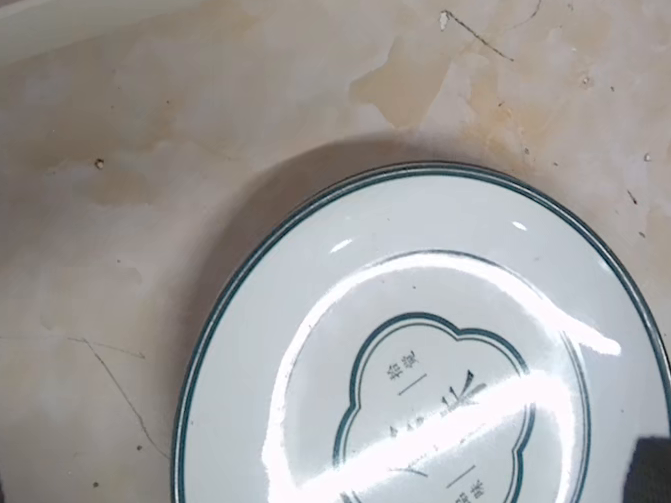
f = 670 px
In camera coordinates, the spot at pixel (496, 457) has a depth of 269 mm.
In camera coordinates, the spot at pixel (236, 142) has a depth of 249 mm.
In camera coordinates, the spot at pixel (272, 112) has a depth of 251 mm.
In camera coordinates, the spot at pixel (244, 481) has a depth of 248 mm.
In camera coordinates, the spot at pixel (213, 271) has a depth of 252 mm.
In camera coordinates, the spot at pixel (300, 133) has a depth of 254 mm.
